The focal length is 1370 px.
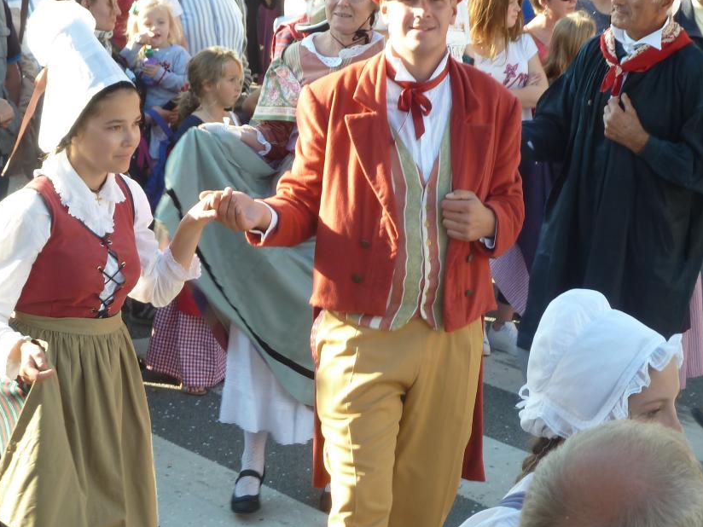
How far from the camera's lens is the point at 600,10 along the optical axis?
29.0 feet

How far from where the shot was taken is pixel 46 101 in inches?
155

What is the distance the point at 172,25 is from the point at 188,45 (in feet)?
3.00

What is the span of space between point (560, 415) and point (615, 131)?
110 inches

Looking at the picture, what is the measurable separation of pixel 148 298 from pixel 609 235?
89.0 inches

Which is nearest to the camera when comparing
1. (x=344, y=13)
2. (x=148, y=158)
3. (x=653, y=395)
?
(x=653, y=395)

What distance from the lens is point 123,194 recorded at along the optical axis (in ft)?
13.0

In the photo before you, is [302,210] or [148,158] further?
[148,158]

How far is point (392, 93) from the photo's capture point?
13.3ft

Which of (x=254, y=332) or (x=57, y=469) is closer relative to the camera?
(x=57, y=469)

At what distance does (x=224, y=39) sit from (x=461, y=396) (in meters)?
5.37

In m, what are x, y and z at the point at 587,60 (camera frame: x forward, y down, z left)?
(5.66, -0.84, -0.98)

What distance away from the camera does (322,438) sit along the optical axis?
4.22 meters

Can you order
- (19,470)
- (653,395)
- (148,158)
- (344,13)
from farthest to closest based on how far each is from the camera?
(148,158), (344,13), (19,470), (653,395)

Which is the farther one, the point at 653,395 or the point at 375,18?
the point at 375,18

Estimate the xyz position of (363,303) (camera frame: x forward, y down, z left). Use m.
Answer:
(3.96, 0.11, -0.04)

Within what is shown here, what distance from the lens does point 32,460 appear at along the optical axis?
3594 millimetres

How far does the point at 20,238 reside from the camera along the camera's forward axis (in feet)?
11.8

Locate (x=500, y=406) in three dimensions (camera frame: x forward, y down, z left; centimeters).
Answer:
(680, 71, -74)

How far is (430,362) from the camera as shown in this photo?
400 centimetres

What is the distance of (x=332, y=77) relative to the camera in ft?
13.5

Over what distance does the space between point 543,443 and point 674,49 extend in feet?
9.49

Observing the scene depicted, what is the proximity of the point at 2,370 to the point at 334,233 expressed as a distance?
1.04m
